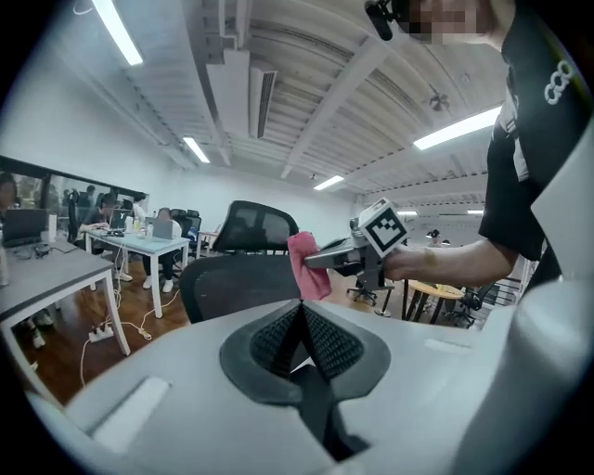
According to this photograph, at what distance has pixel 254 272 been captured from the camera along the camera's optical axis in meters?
0.400

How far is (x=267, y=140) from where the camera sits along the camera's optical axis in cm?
261.9

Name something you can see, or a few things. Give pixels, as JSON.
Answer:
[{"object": "white counter", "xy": [140, 244]}]

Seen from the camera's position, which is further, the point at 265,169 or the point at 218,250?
the point at 265,169

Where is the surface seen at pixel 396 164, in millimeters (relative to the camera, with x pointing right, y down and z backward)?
(1731, -1249, -2051)

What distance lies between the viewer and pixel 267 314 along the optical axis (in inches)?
3.41

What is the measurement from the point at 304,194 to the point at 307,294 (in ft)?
13.669

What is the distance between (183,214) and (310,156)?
110.33 inches

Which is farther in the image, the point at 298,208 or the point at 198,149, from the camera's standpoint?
the point at 298,208

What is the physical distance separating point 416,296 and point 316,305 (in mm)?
2398

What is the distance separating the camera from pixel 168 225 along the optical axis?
3.931 ft

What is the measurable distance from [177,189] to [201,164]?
3.284ft

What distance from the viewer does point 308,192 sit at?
4.217 metres

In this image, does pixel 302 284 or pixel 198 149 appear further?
pixel 198 149

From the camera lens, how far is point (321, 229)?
14.471ft

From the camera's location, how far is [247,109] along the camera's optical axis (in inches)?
55.94

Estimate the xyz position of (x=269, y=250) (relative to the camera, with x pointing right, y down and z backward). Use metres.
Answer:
(-0.099, 0.054, -0.468)

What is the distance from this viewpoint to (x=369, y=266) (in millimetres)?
219
